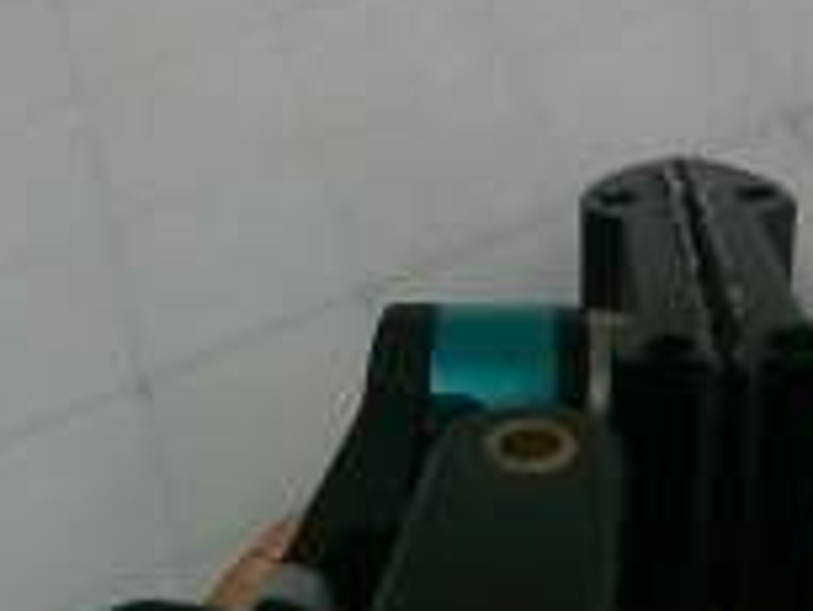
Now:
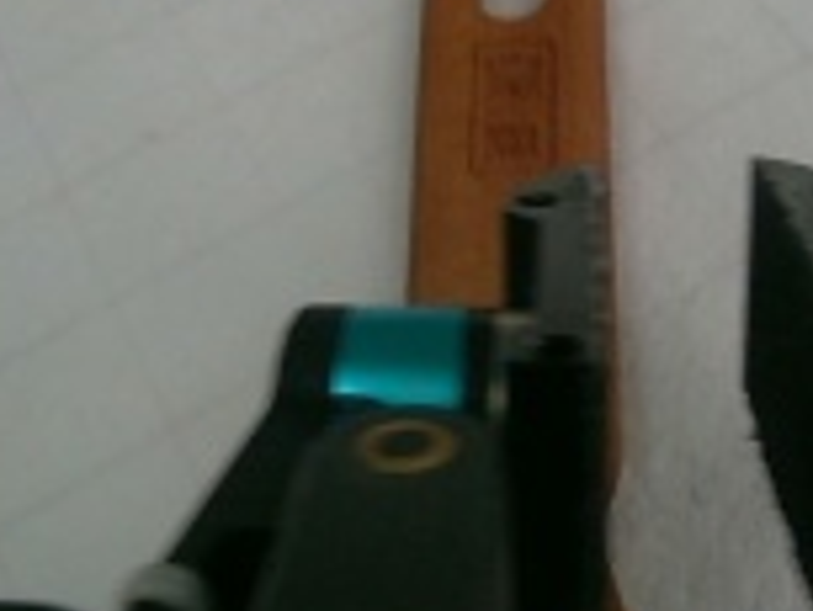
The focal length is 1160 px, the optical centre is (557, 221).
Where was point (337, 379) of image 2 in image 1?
on the gripper
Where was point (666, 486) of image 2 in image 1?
out of view
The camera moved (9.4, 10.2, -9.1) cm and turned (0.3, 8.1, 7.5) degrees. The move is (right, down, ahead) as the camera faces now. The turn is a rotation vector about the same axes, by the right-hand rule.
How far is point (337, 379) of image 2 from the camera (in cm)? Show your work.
Same point in image 1: it moves with the camera, so can't triangulate
Depth ≈ 7.9 cm
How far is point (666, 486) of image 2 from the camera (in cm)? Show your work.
Same point in image 1: out of view, so can't triangulate
Depth ≈ 13.2 cm
